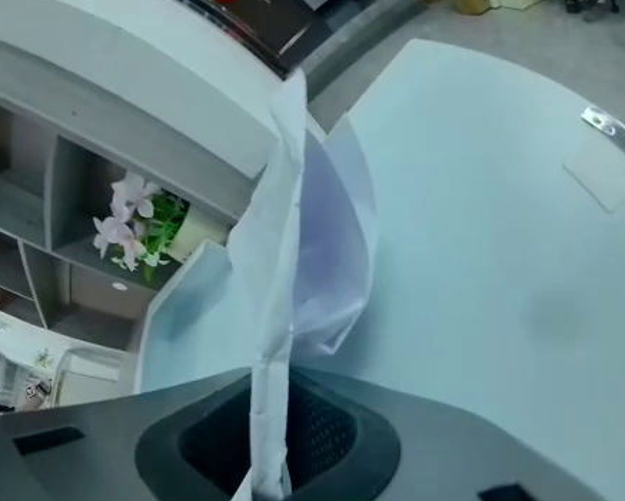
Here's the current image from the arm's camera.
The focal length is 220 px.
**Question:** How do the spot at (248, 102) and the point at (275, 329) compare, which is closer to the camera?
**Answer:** point at (275, 329)

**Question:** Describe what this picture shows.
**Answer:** A dark gripper seen up close holds a crumpled, folded white sheet upright over a pale blue-white tabletop, with grey shelves and a potted flower plant to the left.

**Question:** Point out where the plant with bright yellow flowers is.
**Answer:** The plant at the left, in a shelf compartment, has pale pinkish-white flowers, not bright yellow ones.

